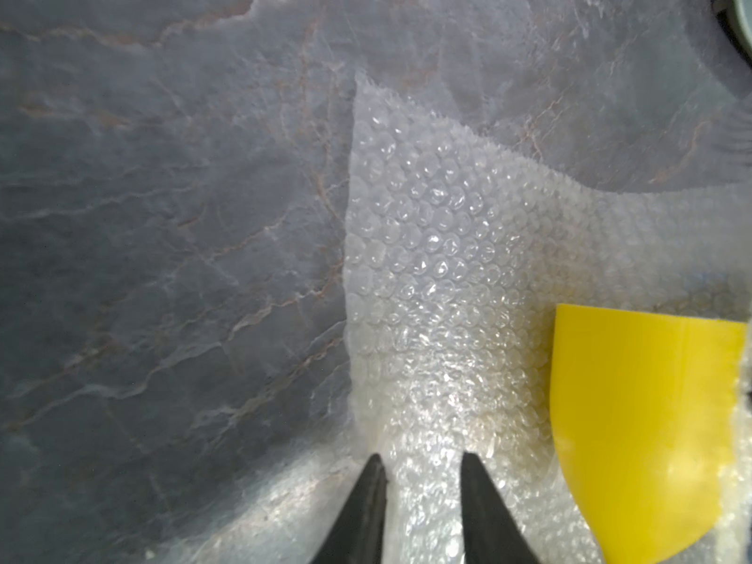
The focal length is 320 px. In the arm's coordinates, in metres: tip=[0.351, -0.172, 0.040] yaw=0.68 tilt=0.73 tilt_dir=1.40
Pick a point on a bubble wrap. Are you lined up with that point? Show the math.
Bubble wrap: at (480, 239)
Going straight down, the gripper lands at: (376, 423)
Error right in the picture ≈ 0.052 m
Error up in the picture ≈ 0.069 m
Picture right, in the arm's axes = (cos(yaw), sin(yaw)) = (cos(0.68), sin(0.68)) = (0.778, 0.629)
Picture up, in the arm's axes = (-sin(yaw), cos(yaw)) = (-0.629, 0.778)
Move = error right × picture right + error up × picture up = 0.052 × (0.778, 0.629) + 0.069 × (-0.629, 0.778) = (-0.003, 0.086) m
New position = tip + move = (0.351, -0.172) + (-0.003, 0.086) = (0.348, -0.086) m
Distance to move = √((-0.003)² + 0.086²) = 0.086 m
Lined up (within 0.02 m)? 0.086 ≥ 0.02, so no
